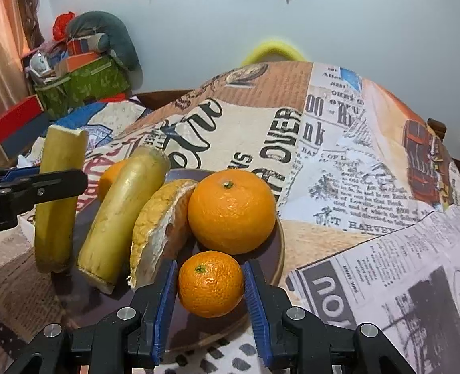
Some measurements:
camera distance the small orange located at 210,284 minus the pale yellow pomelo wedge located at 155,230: -42 mm
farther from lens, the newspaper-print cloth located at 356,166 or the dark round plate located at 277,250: The newspaper-print cloth
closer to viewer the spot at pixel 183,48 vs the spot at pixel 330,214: The spot at pixel 330,214
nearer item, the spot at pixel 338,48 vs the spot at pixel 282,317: The spot at pixel 282,317
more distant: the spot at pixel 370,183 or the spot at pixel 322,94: The spot at pixel 322,94
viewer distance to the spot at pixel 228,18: 1118 mm
